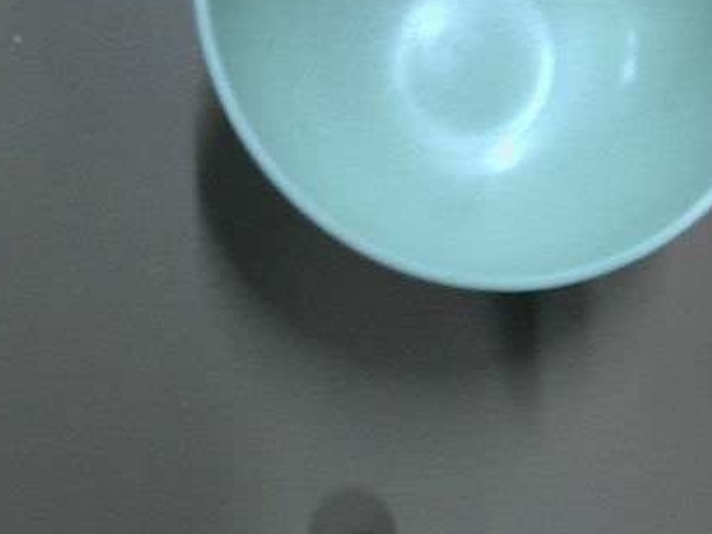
<question>How far does the point at (384, 116) lie from the point of view of this shot? Tell me briefly.</question>
<answer>Looks like 0.219m.</answer>
<question>If you measured straight from the point at (444, 220) to the point at (103, 433) with a ruler, what would you get? Tell me briefly.</question>
<answer>approx 0.107m</answer>
<question>Distance from the point at (20, 70) to the point at (171, 358)? Tell me briefly.</question>
<answer>I get 0.087m.</answer>
